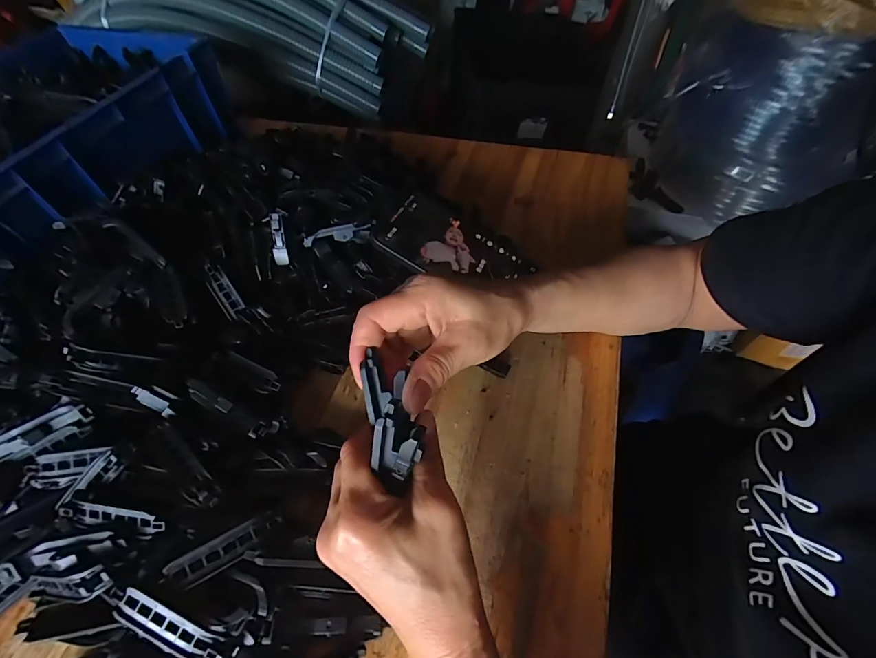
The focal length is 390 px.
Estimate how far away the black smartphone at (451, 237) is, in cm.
37.8
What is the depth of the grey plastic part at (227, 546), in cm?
24.0
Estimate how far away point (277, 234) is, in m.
0.380
